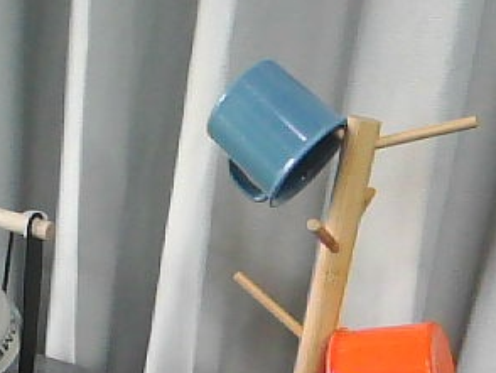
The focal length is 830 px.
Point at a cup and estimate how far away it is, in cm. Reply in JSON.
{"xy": [274, 129], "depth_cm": 51.8}
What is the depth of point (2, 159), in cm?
74.0
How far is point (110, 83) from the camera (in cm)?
70.0
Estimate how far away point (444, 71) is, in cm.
60.5
